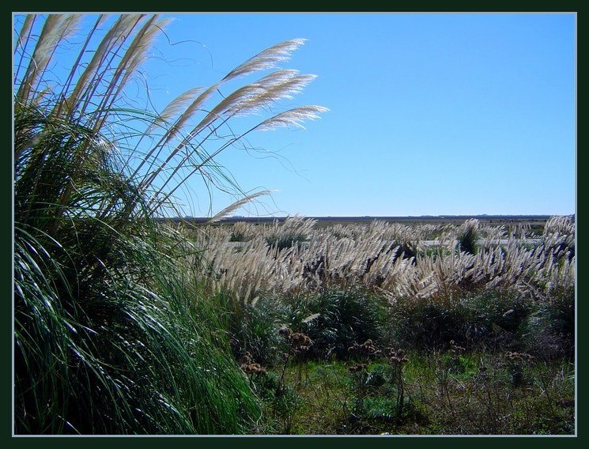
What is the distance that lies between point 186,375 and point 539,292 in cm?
369

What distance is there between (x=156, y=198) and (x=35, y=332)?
0.91m

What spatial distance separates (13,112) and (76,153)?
0.31m

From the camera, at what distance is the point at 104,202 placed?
278 centimetres

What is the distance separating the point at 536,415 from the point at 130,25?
2945 millimetres

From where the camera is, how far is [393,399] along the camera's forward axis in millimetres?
3500

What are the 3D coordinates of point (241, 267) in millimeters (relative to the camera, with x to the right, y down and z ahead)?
(-390, 318, 4406)

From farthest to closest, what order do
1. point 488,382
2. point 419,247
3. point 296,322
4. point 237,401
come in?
1. point 419,247
2. point 296,322
3. point 488,382
4. point 237,401

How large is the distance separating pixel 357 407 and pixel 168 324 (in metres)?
1.29

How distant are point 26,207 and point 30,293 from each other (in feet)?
1.54

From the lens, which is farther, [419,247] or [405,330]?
[419,247]

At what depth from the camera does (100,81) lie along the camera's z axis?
2.98 metres

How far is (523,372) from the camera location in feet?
12.6

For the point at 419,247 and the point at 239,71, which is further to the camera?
the point at 419,247

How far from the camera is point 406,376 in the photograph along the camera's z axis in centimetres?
393

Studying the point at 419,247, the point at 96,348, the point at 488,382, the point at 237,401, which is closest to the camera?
the point at 96,348

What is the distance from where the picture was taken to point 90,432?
7.92 ft

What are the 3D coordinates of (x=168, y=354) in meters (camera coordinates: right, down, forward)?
(-0.53, 0.55, 2.52)

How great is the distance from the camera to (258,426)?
296cm

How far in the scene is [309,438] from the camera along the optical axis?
8.66ft

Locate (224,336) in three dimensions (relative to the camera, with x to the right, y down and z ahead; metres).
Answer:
(-0.35, 0.55, 2.96)

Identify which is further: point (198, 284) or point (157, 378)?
point (198, 284)

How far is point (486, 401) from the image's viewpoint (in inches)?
134
